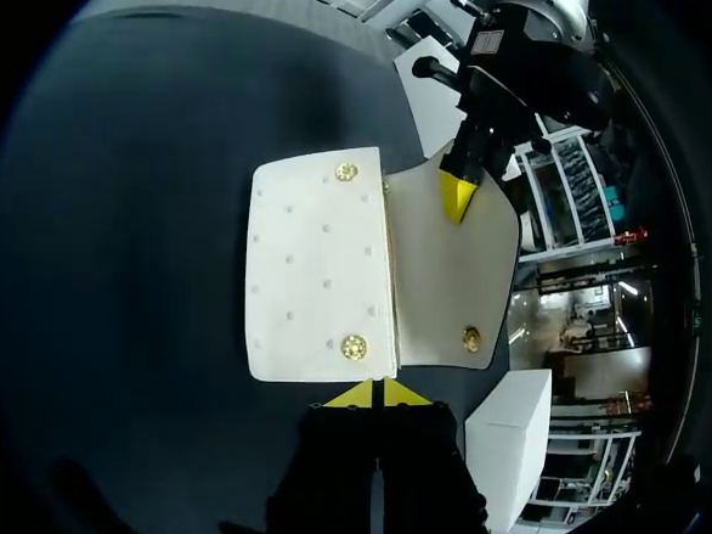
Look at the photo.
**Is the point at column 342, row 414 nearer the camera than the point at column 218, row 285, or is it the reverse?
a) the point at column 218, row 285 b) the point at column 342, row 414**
b

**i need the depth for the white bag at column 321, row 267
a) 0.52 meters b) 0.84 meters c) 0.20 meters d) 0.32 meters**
c

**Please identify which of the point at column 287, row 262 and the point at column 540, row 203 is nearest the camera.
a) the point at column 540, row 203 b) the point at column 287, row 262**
b

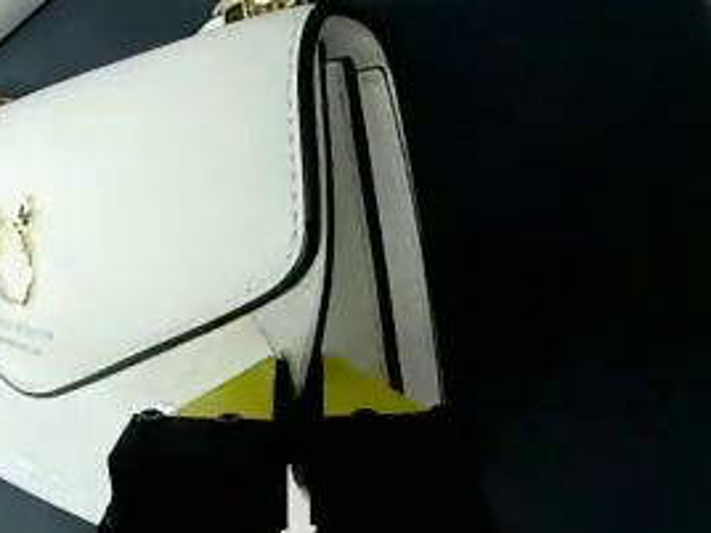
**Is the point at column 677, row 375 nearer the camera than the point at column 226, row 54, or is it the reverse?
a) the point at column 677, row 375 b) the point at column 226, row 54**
b

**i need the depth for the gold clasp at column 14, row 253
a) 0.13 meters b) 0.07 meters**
a

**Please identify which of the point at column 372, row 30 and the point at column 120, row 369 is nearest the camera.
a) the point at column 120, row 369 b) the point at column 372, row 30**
a

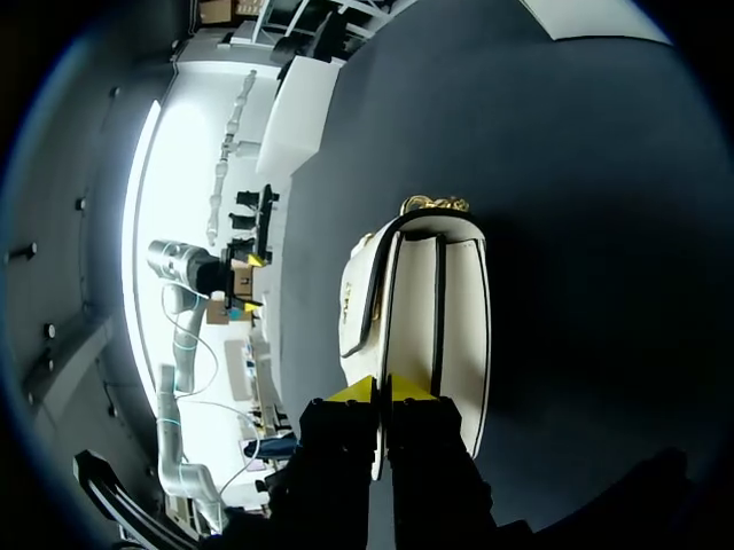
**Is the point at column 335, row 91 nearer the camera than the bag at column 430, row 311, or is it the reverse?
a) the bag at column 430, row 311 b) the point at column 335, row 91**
a

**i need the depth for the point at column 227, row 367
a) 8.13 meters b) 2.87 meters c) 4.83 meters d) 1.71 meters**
b

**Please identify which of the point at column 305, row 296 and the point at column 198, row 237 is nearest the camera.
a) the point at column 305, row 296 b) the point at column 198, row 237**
a

